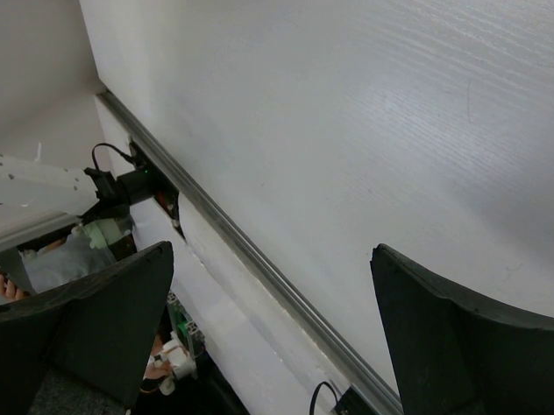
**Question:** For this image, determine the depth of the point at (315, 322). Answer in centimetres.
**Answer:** 42.3 centimetres.

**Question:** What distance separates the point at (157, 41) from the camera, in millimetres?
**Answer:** 451 millimetres.

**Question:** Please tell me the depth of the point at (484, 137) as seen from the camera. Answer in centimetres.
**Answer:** 18.5 centimetres.

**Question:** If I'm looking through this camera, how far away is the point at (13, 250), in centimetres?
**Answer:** 105.2 centimetres.

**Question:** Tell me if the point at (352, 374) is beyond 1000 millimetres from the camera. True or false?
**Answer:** False.

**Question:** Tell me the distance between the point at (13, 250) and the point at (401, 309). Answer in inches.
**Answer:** 49.9 inches.

